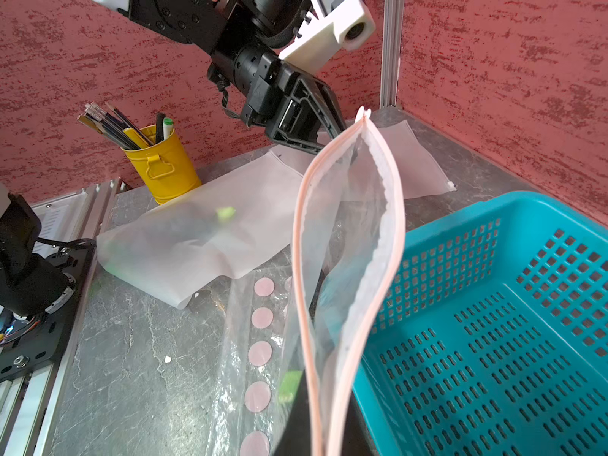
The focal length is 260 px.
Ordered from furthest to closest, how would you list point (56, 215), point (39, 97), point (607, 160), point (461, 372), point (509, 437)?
point (56, 215) > point (39, 97) > point (607, 160) > point (461, 372) > point (509, 437)

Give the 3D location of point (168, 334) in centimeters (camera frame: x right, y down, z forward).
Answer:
(-17.0, 12.5, 34.0)

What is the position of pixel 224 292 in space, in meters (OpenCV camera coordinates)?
(-0.109, 0.084, 0.369)

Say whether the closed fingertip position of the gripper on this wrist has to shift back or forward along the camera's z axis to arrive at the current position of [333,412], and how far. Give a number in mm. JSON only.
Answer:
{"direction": "back", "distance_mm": 32}

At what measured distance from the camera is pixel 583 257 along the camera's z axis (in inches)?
8.77

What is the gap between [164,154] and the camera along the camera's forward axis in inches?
18.31

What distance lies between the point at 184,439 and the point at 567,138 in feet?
2.04

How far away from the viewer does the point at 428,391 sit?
0.813 ft

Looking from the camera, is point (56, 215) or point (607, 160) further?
point (56, 215)

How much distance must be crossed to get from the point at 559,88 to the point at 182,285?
23.74 inches

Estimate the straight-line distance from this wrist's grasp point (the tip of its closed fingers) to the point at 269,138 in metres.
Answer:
0.22

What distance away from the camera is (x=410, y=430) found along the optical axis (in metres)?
0.23

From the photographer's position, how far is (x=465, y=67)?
0.48 metres

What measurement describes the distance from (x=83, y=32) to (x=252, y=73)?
42.6 centimetres

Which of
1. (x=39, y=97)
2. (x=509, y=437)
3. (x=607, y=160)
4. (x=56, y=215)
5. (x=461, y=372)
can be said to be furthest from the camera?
(x=56, y=215)

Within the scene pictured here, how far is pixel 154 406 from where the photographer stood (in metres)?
0.29

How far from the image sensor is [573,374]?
0.23 metres

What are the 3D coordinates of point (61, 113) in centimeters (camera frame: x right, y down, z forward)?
(-46.7, -20.7, 52.9)

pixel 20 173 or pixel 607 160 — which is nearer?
pixel 607 160

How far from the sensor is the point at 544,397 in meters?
0.23

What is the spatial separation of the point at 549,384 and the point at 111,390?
0.46m

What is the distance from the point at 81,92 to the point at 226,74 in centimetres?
41.6

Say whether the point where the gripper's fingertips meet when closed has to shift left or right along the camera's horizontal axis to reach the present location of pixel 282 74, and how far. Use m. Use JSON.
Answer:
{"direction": "left", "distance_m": 0.027}

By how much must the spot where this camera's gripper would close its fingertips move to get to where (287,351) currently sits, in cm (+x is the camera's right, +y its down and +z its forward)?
(-2.6, 8.2, 20.1)

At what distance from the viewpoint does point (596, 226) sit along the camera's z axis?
21.5 centimetres

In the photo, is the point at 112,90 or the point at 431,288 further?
the point at 112,90

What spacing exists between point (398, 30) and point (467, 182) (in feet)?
1.39
